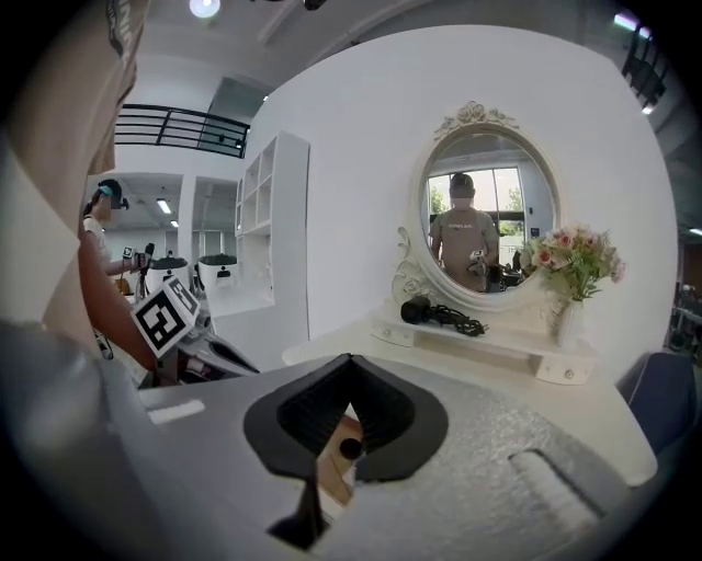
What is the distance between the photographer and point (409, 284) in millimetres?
580

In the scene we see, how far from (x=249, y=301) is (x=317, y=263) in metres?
0.54

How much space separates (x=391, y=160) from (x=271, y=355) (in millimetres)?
1282

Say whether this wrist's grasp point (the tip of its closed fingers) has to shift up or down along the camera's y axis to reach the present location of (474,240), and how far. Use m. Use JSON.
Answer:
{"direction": "up", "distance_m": 0.171}

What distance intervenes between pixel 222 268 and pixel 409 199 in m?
2.13

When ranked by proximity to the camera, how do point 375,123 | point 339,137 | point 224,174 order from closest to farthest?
point 375,123
point 339,137
point 224,174

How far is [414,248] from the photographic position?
563 mm

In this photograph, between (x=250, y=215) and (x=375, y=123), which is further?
(x=250, y=215)

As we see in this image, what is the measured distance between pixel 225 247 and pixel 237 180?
5.802 ft

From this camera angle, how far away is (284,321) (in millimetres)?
1025

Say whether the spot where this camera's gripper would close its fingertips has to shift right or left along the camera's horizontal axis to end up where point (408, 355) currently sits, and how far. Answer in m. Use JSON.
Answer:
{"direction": "right", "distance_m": 0.187}

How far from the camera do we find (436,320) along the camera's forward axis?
0.45m

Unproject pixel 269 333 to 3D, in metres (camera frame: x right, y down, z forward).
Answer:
(-0.504, 0.357, 0.956)

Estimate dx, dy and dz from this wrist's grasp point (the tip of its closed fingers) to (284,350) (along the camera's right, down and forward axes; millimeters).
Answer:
(-436, 447, 934)

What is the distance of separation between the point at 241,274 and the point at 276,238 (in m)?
0.86

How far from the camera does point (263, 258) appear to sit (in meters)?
1.54

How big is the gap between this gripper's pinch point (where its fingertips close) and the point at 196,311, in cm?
21.7

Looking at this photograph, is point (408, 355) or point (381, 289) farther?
point (381, 289)

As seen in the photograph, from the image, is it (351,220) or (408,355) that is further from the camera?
(351,220)

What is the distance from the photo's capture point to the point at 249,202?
132.2cm

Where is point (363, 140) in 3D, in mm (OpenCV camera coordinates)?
(71, -687, 697)

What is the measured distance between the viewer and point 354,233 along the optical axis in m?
0.80

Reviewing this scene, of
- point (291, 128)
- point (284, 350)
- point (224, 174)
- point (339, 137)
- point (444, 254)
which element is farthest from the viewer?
point (224, 174)

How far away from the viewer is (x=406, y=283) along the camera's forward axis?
594mm

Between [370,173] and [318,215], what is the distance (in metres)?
0.42

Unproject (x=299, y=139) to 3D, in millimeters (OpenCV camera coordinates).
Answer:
(-352, -978, 957)

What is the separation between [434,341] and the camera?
1.694ft
